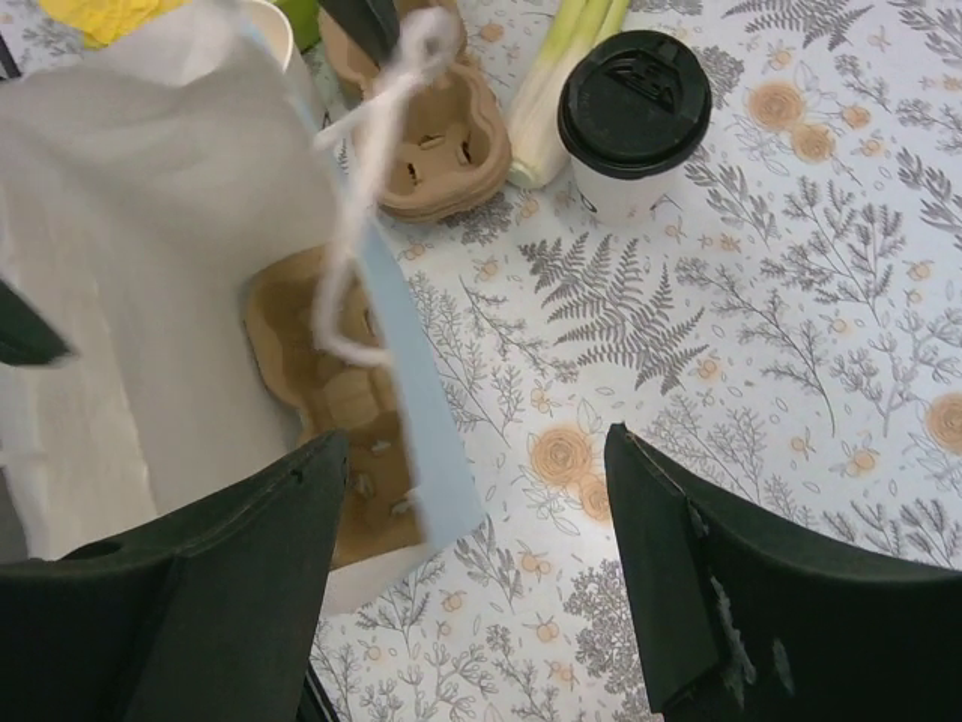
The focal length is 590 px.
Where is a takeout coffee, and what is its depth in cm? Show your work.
Pixel: (636, 101)
Edges: (565, 82), (683, 160)
Apparent size = √((683 − 565)² + (160 − 82)²) = 141 px
True size ≈ 8.3 cm
Depth = focal length × true size / apparent size = 590 × 8.3 / 141 = 34.7 cm
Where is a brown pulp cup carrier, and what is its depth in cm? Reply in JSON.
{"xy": [335, 394], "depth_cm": 39.5}
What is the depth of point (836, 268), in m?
0.420
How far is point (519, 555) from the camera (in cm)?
41.8
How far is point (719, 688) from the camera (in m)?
0.080
